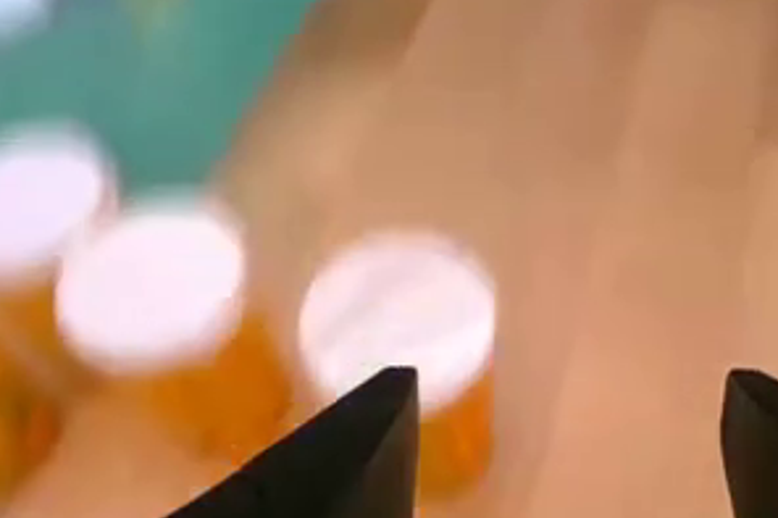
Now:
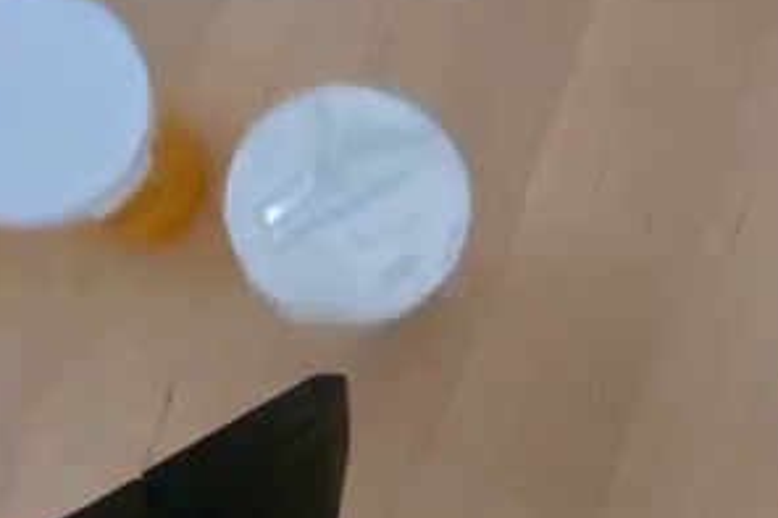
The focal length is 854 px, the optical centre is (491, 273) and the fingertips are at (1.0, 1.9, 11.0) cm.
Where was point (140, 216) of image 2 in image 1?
[234, 395]
